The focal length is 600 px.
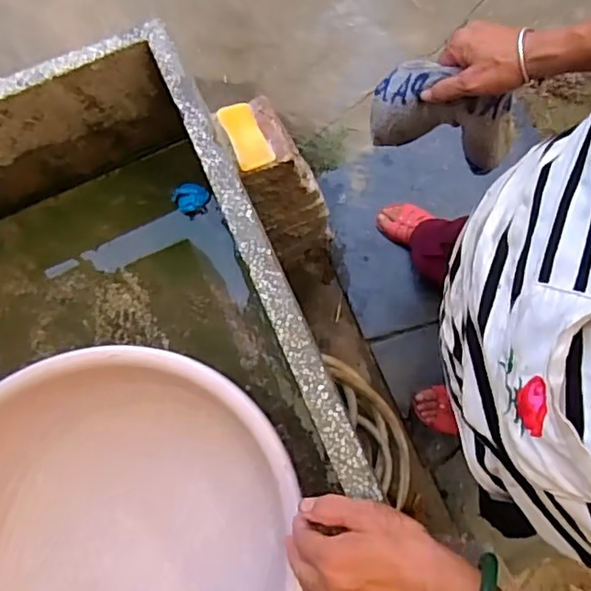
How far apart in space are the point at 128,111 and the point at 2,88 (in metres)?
0.14

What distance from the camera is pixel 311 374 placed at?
526 mm

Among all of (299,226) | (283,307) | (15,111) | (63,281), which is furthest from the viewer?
(299,226)

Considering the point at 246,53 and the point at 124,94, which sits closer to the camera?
the point at 124,94

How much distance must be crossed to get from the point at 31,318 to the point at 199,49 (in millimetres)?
1119

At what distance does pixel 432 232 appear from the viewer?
1.28 m

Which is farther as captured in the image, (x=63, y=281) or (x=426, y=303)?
(x=426, y=303)

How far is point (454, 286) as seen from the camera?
0.48 m

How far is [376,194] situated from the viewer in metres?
1.46

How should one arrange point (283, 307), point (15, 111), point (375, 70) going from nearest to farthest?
point (283, 307)
point (15, 111)
point (375, 70)

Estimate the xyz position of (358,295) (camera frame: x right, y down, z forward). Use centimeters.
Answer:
(15.1, -0.4, 140.7)

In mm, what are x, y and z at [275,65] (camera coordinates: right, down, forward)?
(-56, -651, 1639)

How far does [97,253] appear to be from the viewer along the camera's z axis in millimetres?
801

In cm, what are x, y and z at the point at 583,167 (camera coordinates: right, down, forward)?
(16.6, -7.3, 32.1)

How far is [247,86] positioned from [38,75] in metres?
1.09

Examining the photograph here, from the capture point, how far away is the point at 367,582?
450 mm

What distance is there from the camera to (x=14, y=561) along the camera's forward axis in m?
0.66

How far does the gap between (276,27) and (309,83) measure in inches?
9.40

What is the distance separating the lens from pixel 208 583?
0.67 metres

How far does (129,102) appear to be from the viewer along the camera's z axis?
71.3cm

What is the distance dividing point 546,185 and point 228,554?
50.5cm

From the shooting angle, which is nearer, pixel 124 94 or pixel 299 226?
pixel 124 94

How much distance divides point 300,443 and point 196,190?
346 mm
